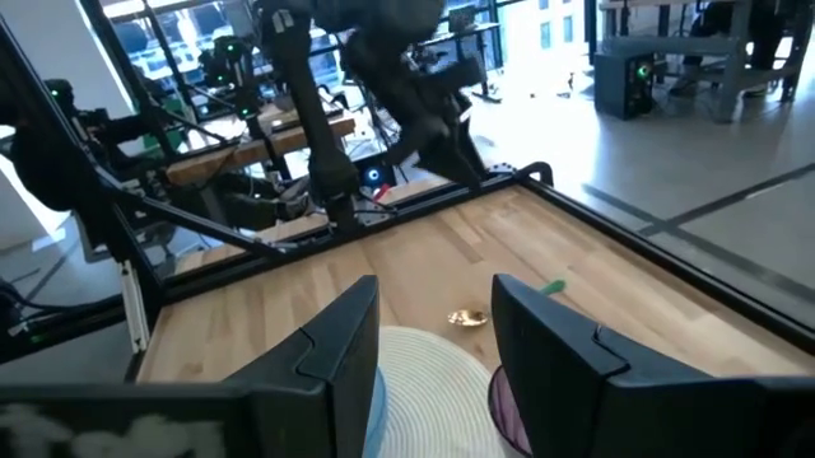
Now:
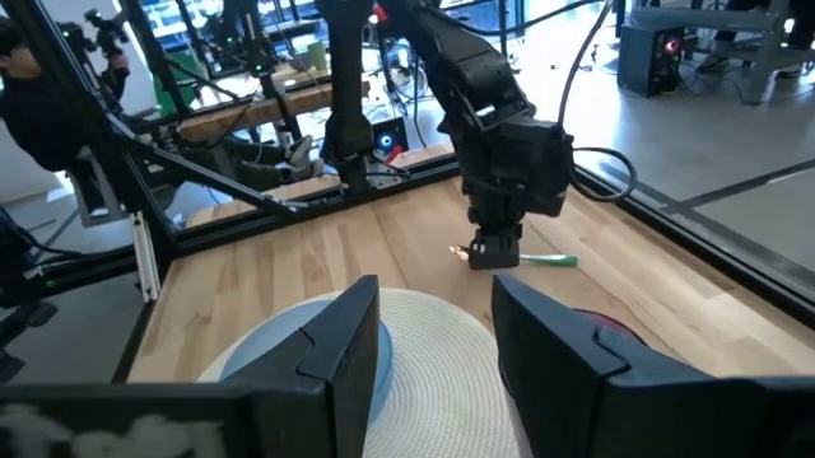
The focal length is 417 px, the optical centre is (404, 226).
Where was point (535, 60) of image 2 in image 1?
[515, 89]
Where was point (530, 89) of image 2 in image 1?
[510, 118]
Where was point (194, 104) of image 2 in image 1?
[181, 148]
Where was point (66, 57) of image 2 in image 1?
[54, 113]
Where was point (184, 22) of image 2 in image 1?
[169, 67]
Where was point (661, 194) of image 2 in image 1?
[646, 213]
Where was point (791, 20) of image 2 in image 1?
[751, 44]
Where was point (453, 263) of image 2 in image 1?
[445, 299]
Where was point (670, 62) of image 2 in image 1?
[643, 87]
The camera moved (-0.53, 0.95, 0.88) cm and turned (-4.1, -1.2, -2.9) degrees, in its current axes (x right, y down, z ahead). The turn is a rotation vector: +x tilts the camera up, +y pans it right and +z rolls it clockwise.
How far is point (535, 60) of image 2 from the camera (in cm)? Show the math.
Same point in image 1: (515, 89)
Lens distortion: small
With the camera's turn undone = (515, 89) rotated by (4.1, 1.2, 2.9) degrees = (535, 60)
Parallax in x = 535 − 535 = 0 px, too small to triangulate
Estimated depth ≈ 441.2 cm
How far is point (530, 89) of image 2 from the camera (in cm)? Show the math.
Same point in image 1: (510, 118)
Lens distortion: small
With the camera's turn undone = (510, 118) rotated by (4.1, 1.2, 2.9) degrees = (528, 91)
Parallax in x = 528 − 530 = -2 px, too small to triangulate
Estimated depth ≈ 373.8 cm
